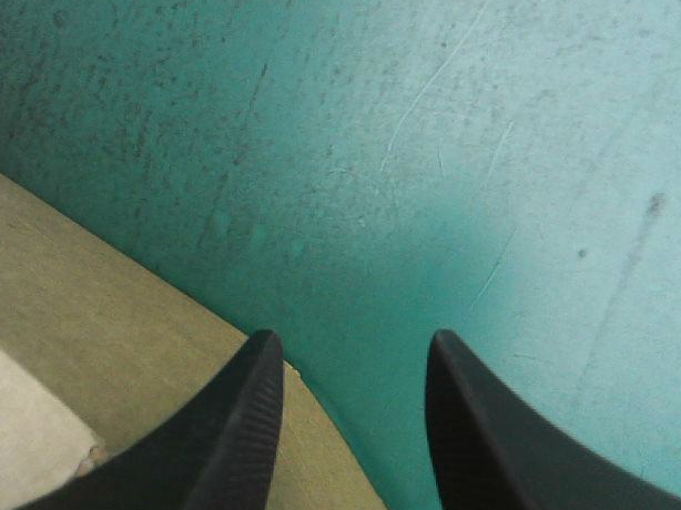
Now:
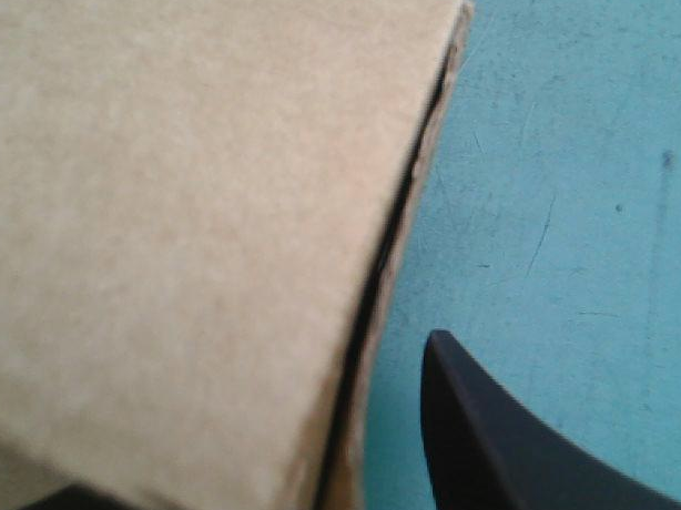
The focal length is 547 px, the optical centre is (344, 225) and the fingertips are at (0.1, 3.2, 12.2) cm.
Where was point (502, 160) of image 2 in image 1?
[464, 187]
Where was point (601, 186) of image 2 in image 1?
[569, 226]
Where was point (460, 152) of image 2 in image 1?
[420, 174]
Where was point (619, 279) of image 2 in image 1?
[563, 328]
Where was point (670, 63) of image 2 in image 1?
out of view
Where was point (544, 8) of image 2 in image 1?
out of view
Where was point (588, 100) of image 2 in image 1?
[577, 124]
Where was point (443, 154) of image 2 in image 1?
[402, 174]
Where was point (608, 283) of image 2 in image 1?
[550, 330]
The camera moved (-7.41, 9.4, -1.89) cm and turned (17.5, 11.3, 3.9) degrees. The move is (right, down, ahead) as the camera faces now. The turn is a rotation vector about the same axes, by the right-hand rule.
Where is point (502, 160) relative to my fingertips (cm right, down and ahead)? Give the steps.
Match in image 1: (464, 187)
Lens distortion: small
Corrected for the turn = (464, 187) rotated by (-17.5, -11.3, -3.9) degrees = (358, 351)
Shift in y = 351 - 160 = 191 px
Pixels from centre = 351 - 225 = 126 px
Depth = (focal length * move down - pixels from centre * move ahead) / shift = (547 * 9.4 - 126 * (-1.89)) / 191 = (5141.8 - (-238.14)) / 191 = 5379.94 / 191 = 28.2 cm
Right of the camera = (x - centre x) * depth / focal length = (502 - 344) * 28.2 / 547 = 8.1 cm
Down from the camera = (y - centre y) * depth / focal length = (160 - 225) * 28.2 / 547 = -3.4 cm
Offset = (right, down, depth) - fingertips = (8.1, -3.4, 28.2) - (0.1, 3.2, 12.2) = (8.0, -6.6, 16.0) cm
Would the fingertips close on that exact spot? no
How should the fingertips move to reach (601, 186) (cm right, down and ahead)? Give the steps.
Match in image 1: (569, 226)
Lens distortion: small
Corrected for the turn = (569, 226) rotated by (-17.5, -11.3, -3.9) degrees = (462, 382)
Shift in y = 382 - 186 = 196 px
Pixels from centre = 382 - 225 = 157 px
Depth = (focal length * move down - pixels from centre * move ahead) / shift = (547 * 9.4 - 157 * (-1.89)) / 196 = (5141.8 - (-296.73)) / 196 = 5438.53 / 196 = 27.7 cm
Right of the camera: about 12.9 cm
Down from the camera: about -2.0 cm
Offset = (right, down, depth) - fingertips = (12.9, -2.0, 27.7) - (0.1, 3.2, 12.2) = (12.8, -5.2, 15.5) cm
Would the fingertips close on that exact spot? no
